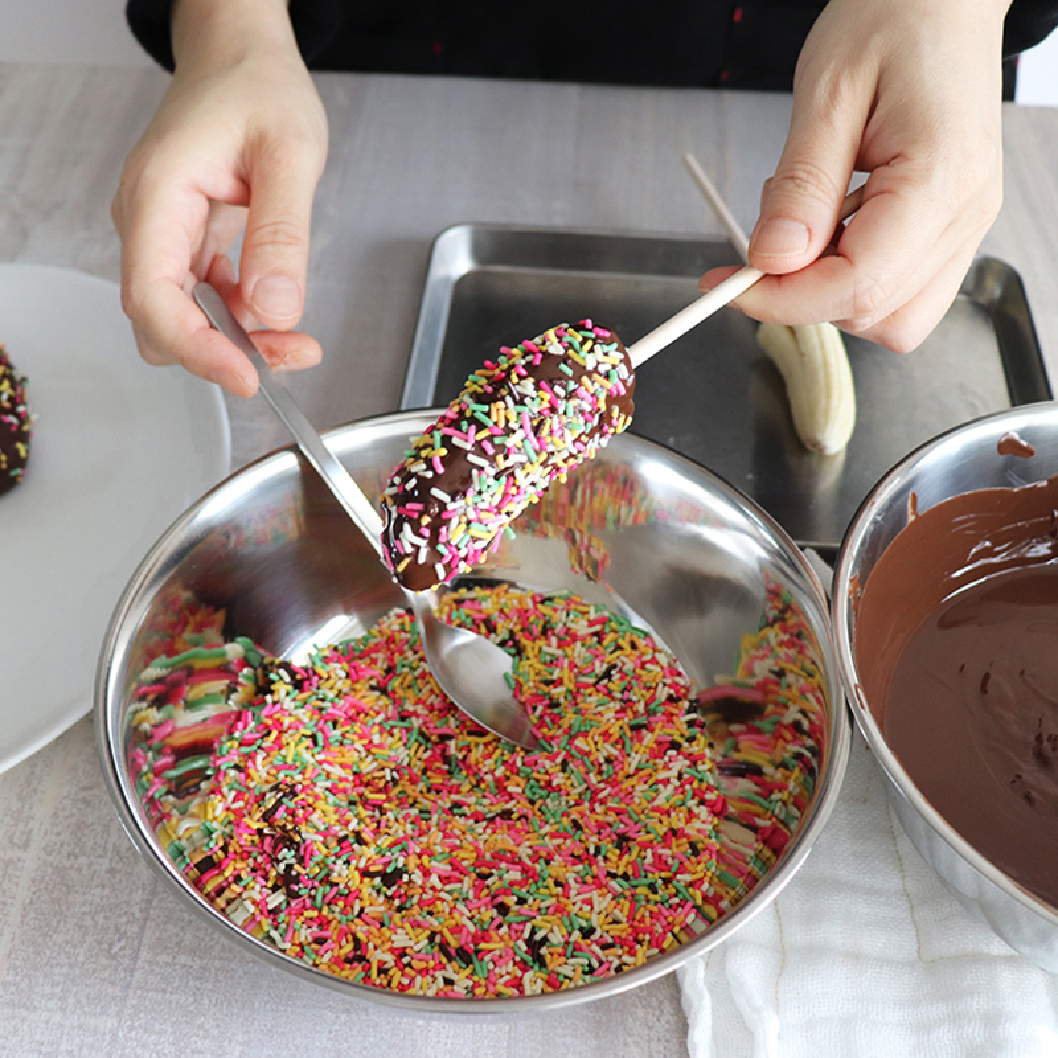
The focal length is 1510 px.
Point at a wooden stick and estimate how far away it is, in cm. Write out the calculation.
Location: (718, 290)
Edge pixels: (634, 366), (861, 187)
Span in the image = sqrt((861 - 634)**2 + (366 - 187)**2) = 289 px
Physical span ~ 8.5 cm
Distance = focal length * physical span / span in the image = 1510 * 8.5 / 289 = 44.4 cm
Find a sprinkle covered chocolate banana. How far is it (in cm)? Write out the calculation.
Location: (503, 447)
Edge pixels: (389, 564), (616, 336)
Span in the image = sqrt((616 - 389)**2 + (564 - 336)**2) = 322 px
Physical span ~ 8.9 cm
Distance = focal length * physical span / span in the image = 1510 * 8.9 / 322 = 41.7 cm
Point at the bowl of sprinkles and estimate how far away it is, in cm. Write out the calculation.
Location: (456, 810)
Edge pixels: (102, 735), (848, 730)
Span in the image = sqrt((848 - 102)**2 + (735 - 730)**2) = 746 px
Physical span ~ 22.9 cm
Distance = focal length * physical span / span in the image = 1510 * 22.9 / 746 = 46.4 cm
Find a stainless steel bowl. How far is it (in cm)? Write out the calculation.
Location: (344, 587)
Edge pixels: (117, 609), (825, 619)
Span in the image = sqrt((825 - 117)**2 + (619 - 609)**2) = 708 px
Physical span ~ 22.9 cm
Distance = focal length * physical span / span in the image = 1510 * 22.9 / 708 = 48.8 cm
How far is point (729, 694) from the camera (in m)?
0.479
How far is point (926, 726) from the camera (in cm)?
44.3
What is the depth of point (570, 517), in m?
0.509
